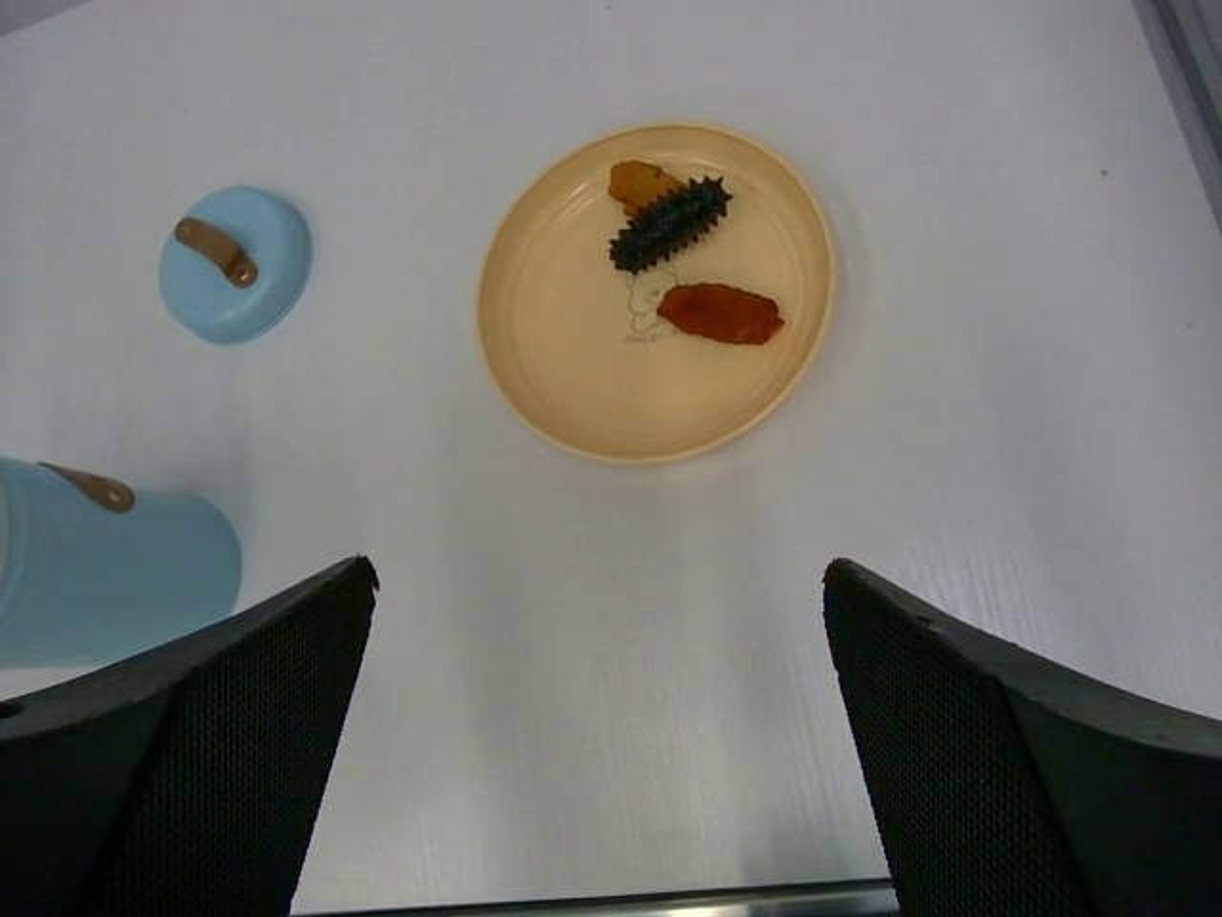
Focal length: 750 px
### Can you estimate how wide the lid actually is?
108 mm

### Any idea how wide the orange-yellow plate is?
202 mm

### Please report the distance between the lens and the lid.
480 mm

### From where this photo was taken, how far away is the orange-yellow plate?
426 mm

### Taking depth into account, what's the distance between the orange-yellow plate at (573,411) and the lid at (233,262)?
250 mm

